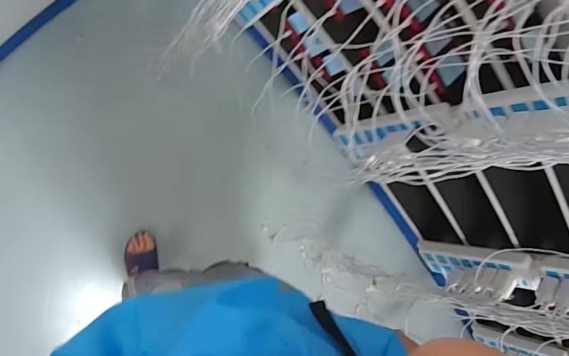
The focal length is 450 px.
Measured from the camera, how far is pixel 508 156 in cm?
58.5

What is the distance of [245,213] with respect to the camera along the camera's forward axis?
4.459 ft

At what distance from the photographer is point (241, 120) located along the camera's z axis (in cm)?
127.9

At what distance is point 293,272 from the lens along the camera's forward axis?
1.45 m

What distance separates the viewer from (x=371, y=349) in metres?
0.51

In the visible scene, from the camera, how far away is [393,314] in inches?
62.04

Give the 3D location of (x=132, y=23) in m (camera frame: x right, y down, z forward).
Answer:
(-0.425, -0.447, 1.190)

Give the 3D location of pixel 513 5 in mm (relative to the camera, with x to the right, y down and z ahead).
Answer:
(346, -259, 581)

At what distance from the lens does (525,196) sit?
0.85 meters

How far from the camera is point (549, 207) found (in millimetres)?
863

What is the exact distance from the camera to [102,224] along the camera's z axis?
119.7 centimetres
